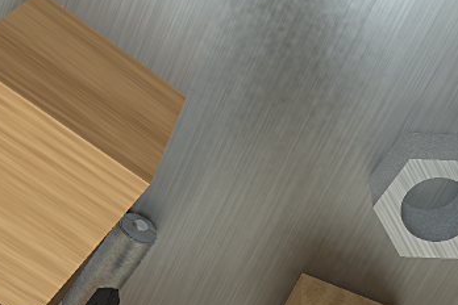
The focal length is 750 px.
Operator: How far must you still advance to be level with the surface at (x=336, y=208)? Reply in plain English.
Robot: The surface at (x=336, y=208) lies ahead of the gripper tips, along the gripper axis, by 0.7 inches.
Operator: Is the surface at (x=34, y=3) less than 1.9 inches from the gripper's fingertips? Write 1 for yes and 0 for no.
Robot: 0
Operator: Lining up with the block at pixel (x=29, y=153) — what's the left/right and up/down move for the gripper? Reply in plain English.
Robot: The alignment correction needed for the block at pixel (x=29, y=153) in the gripper frame is 2.2 inches to the left and 2.0 inches up.
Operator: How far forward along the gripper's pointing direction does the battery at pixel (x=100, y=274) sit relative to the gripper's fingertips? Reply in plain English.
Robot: In the pointing direction, the distance still to close between the jaws and the battery at pixel (x=100, y=274) is 0.2 inches.
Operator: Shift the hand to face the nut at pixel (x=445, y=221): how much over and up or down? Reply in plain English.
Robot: For a straight-on approach to the nut at pixel (x=445, y=221), shift the end effector 1.1 inches to the right and 0.5 inches up.
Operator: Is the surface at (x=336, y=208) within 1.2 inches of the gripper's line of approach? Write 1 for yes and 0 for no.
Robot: 1
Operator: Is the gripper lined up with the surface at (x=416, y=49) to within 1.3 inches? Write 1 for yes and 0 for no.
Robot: 0
